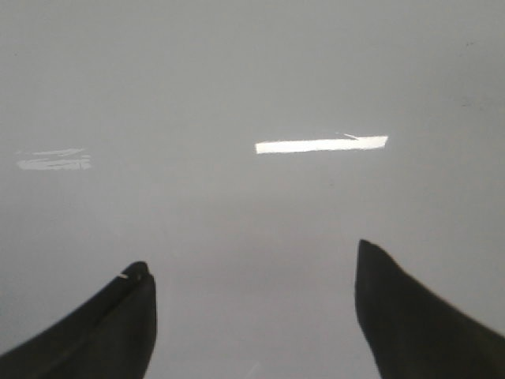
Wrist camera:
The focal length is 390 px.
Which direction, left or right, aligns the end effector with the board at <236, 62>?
My answer: left.
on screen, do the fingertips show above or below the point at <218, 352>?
In the shot, the fingertips are above the point at <218, 352>.
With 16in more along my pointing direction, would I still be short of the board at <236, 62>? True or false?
False.
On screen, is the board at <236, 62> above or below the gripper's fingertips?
The board at <236, 62> appears above the gripper's fingertips in the image.
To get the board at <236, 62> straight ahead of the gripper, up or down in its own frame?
It's up in the gripper's frame.
